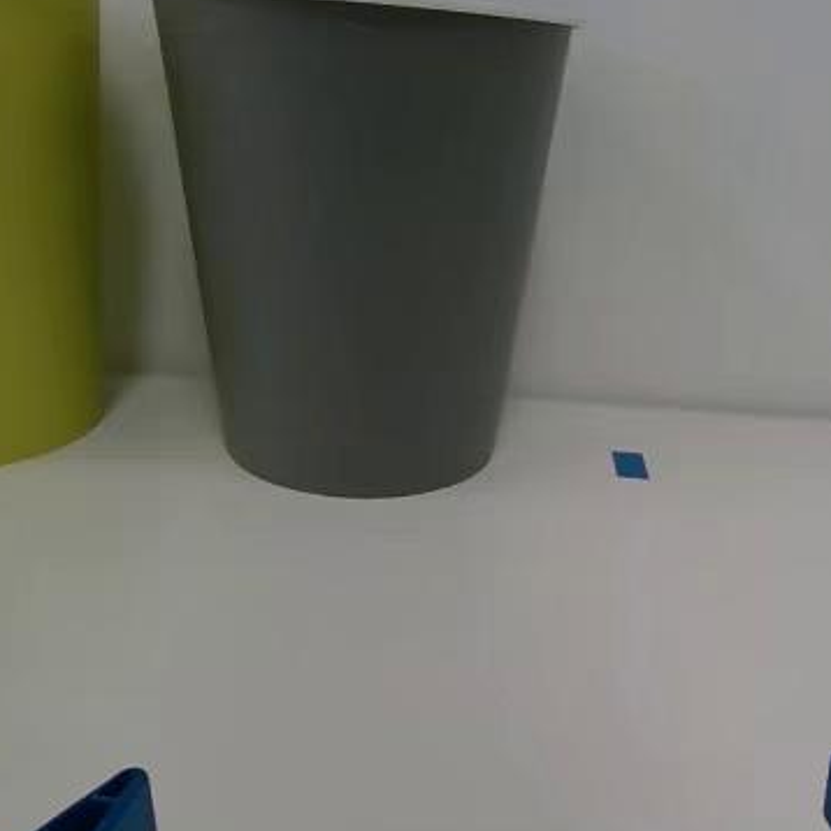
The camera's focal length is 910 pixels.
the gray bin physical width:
6.6 in.
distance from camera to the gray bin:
15.9 in.
